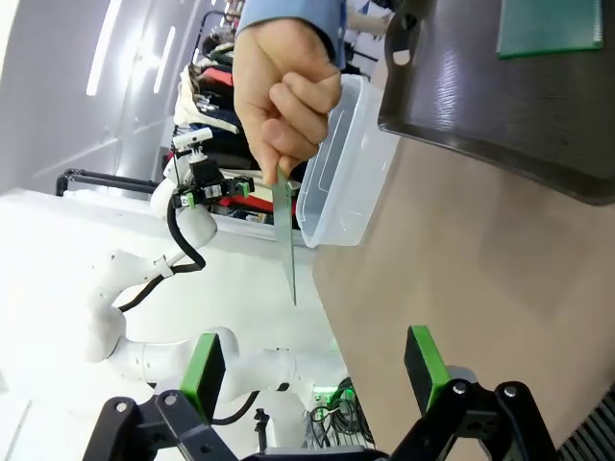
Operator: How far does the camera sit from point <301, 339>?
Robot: 212.7 cm.
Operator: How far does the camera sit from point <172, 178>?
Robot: 70.0 cm.
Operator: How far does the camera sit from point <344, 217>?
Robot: 62.1 cm.
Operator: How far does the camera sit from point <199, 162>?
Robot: 63.9 cm.
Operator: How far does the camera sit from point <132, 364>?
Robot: 75.4 cm.
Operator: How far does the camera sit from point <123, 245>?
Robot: 171.7 cm.
